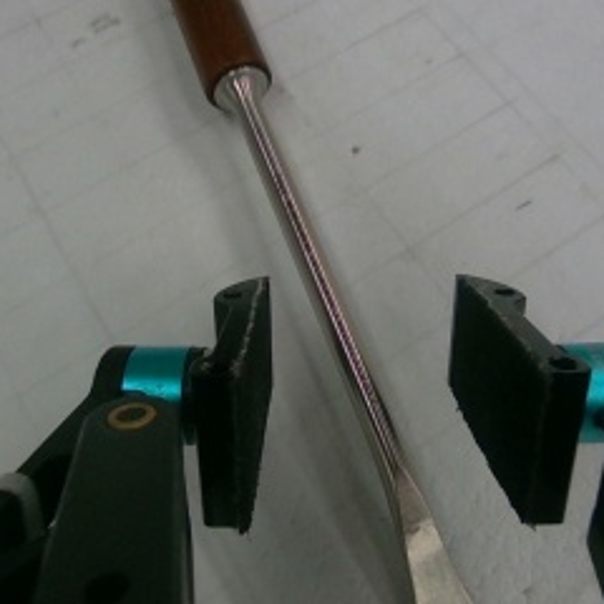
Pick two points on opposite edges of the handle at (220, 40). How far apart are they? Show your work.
Physical span ≈ 1.6 cm
Opposite edges: (191, 53), (249, 29)
Apparent span = √((249 - 191)² + (53 - 29)²) = 63 px
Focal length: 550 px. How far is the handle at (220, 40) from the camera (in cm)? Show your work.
Distance = focal length · physical span / apparent span = 550 · 1.6 / 63 = 14.0 cm
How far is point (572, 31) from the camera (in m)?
0.153
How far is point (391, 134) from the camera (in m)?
0.144
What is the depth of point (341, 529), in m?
0.113
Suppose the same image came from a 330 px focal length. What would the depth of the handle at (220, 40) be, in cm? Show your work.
Distance = focal length · physical span / apparent span = 330 · 1.6 / 63 = 8.4 cm
